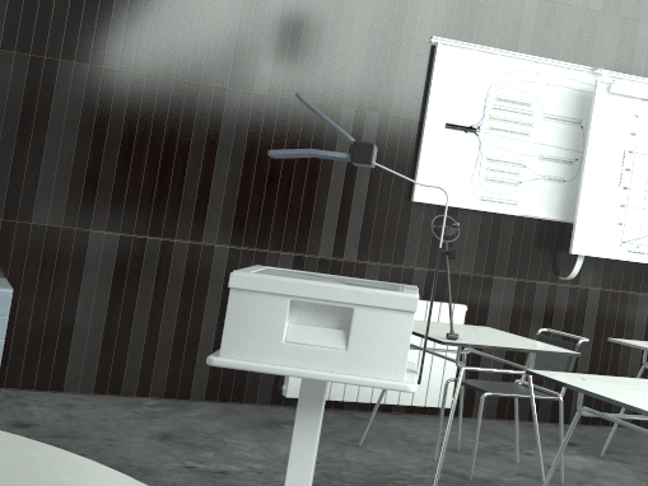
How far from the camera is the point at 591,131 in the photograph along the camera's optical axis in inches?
269

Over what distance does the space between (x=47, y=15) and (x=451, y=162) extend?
8.06 ft

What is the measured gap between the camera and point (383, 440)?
593cm

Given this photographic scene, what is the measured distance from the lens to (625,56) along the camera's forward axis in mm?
7137

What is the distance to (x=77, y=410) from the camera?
573 centimetres

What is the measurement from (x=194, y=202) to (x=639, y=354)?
3.11 metres

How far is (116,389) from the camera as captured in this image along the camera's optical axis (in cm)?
623

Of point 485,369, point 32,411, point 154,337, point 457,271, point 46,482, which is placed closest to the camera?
point 46,482

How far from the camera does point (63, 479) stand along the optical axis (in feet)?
4.89

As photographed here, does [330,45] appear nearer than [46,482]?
No

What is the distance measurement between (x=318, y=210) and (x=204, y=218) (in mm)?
673

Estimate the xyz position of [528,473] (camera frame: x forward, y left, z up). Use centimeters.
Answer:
(555, -100, -113)

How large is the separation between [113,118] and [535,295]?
9.21 feet

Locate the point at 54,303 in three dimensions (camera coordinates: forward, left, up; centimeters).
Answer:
(608, 143, -32)

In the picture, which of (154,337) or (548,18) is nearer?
(154,337)

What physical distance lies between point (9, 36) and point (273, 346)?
10.8 feet

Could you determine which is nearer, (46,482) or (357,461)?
(46,482)

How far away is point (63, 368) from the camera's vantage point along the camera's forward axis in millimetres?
6125

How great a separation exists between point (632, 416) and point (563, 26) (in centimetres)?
347

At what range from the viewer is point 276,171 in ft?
21.1

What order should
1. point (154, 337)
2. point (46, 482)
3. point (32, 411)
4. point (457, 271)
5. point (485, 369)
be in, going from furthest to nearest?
1. point (457, 271)
2. point (154, 337)
3. point (32, 411)
4. point (485, 369)
5. point (46, 482)

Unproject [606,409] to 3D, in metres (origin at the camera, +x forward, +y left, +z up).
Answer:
(7.28, -1.82, -1.07)

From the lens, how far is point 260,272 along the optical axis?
3.42 meters
